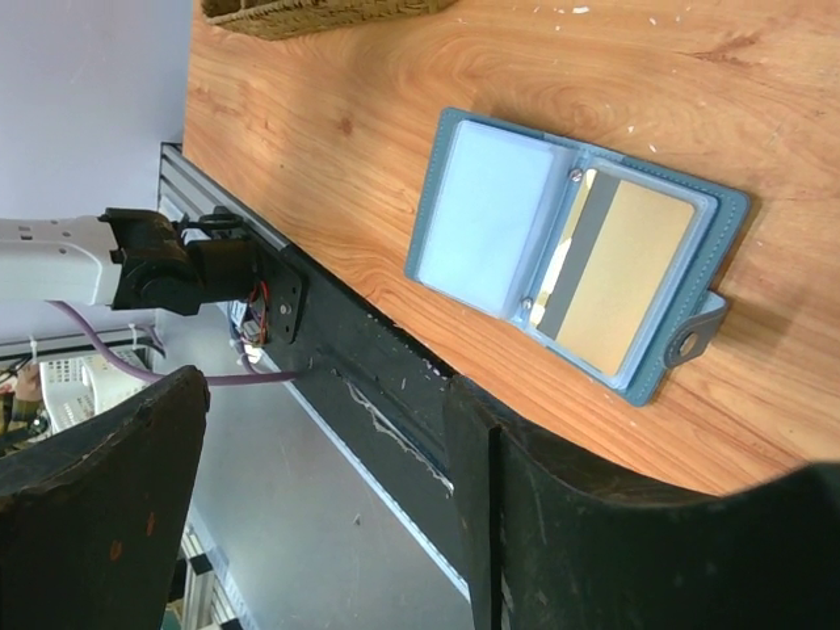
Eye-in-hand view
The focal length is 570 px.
Query: In the camera image, with column numbers increasing leftward, does the grey strip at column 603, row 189 have a larger or smaller column number than the gripper?
Result: Smaller.
Query: Which sideways error, left or right from the camera's view, does the gripper have when the grey strip is the reference?
Result: Left.
